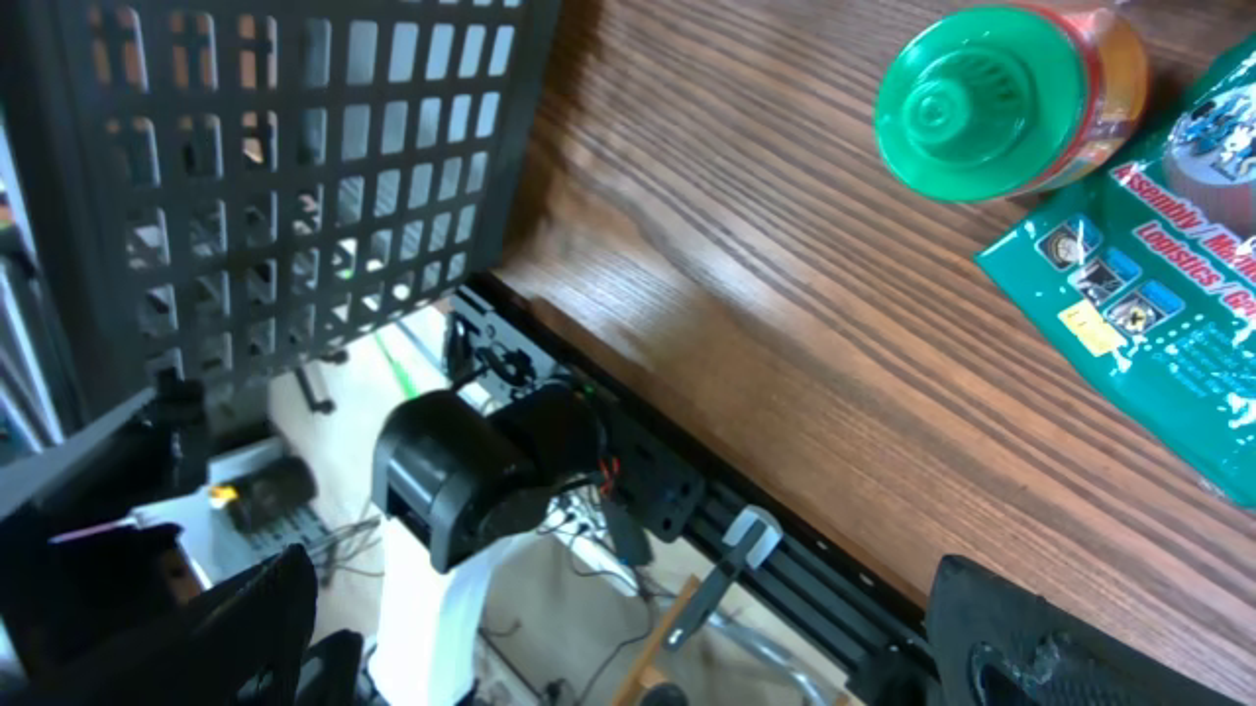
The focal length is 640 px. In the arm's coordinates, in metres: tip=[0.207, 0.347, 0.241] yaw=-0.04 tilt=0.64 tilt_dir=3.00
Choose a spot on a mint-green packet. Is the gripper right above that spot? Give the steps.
Mint-green packet: pixel (1123, 265)
Where the gripper would land: (960, 270)
Gap right in the picture ≈ 0.056 m
Gap up in the picture ≈ 0.014 m
Picture right, in the arm's axes = (cos(yaw), sin(yaw)) = (cos(-0.04), sin(-0.04)) = (0.999, -0.040)
Picture up, in the arm's axes = (-sin(yaw), cos(yaw)) = (0.040, 0.999)
Move = gap right × picture right + gap up × picture up = 0.056 × (0.999, -0.040) + 0.014 × (0.040, 0.999) = (0.057, 0.012) m
Goal = tip + move = (0.207, 0.347) + (0.057, 0.012) = (0.264, 0.359) m
Distance to move = √(0.057² + 0.012²) = 0.058 m
Lined up (within 0.02 m)? 0.058 ≥ 0.02, so no
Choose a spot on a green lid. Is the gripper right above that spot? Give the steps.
Green lid: pixel (984, 87)
Where the gripper would land: (960, 270)
Gap right in the picture ≈ 0.021 m
Gap up in the picture ≈ 0.072 m
Picture right, in the arm's axes = (cos(yaw), sin(yaw)) = (cos(-0.04), sin(-0.04)) = (0.999, -0.040)
Picture up, in the arm's axes = (-sin(yaw), cos(yaw)) = (0.040, 0.999)
Move = gap right × picture right + gap up × picture up = 0.021 × (0.999, -0.040) + 0.072 × (0.040, 0.999) = (0.024, 0.071) m
Goal = tip + move = (0.207, 0.347) + (0.024, 0.071) = (0.231, 0.418) m
Distance to move = √(0.024² + 0.071²) = 0.075 m
Lined up (within 0.02 m)? 0.075 ≥ 0.02, so no
